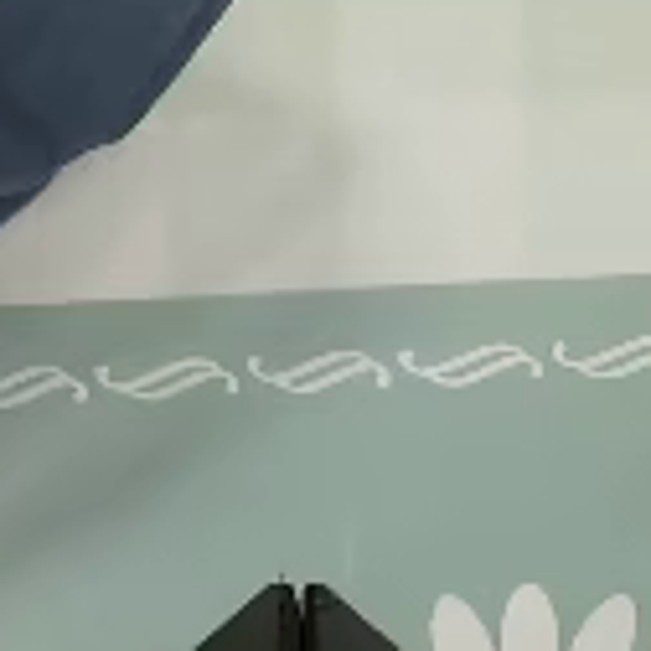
Question: How far away does the point at (514, 111) sit from the point where this was shot, in m? Number only.
Answer: 0.275

Question: Checking: how far is the point at (514, 111) from the point at (607, 503), in m? Number only.
Answer: 0.092

Question: How much distance separates the camera from the point at (183, 43), in m? Number only.
Answer: 0.273

Question: Depth of the point at (12, 483) from the viewer, in m? Number only.
Answer: 0.289

Question: I'd like the distance from the camera to the point at (95, 255). [m] Number only.
Answer: 0.281

Question: From the viewpoint of this shot, is the point at (519, 498) under 0.1 m away? (yes/no)
Answer: no

Question: How far is the point at (519, 498) to the point at (80, 297), in m? Number only.
Answer: 0.111

Question: How far is the point at (12, 483) away from the point at (183, 43), in m? Number only.
Answer: 0.108

